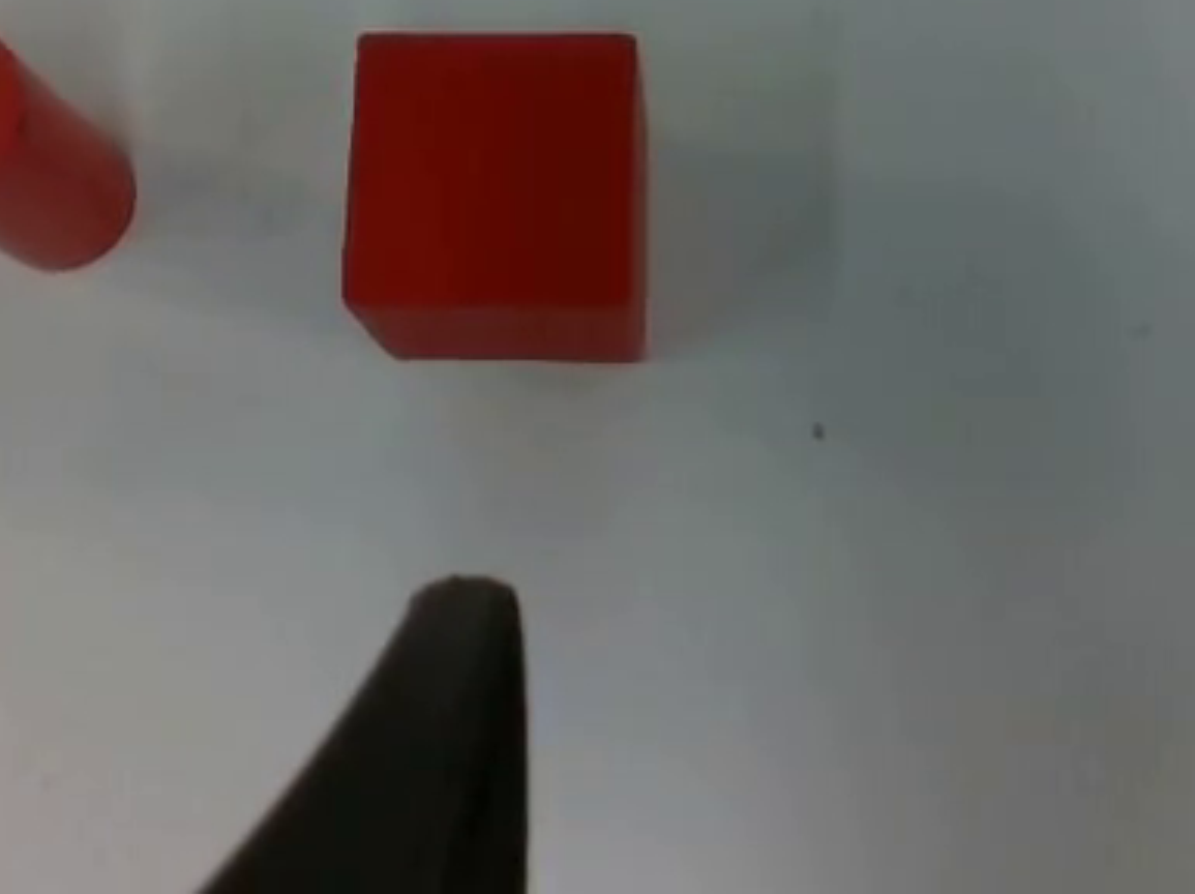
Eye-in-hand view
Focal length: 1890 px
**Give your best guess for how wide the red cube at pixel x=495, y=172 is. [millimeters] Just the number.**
48

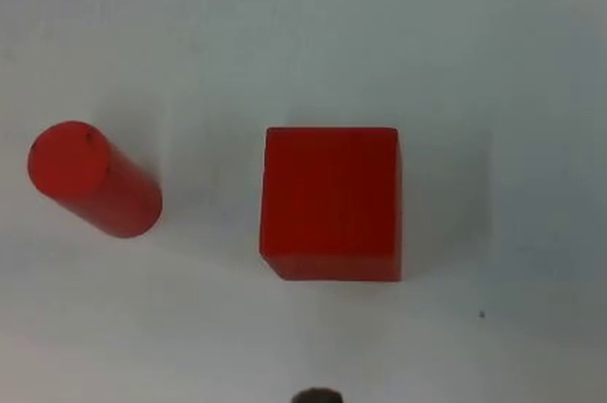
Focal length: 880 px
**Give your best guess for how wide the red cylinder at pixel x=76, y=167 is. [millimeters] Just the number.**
28

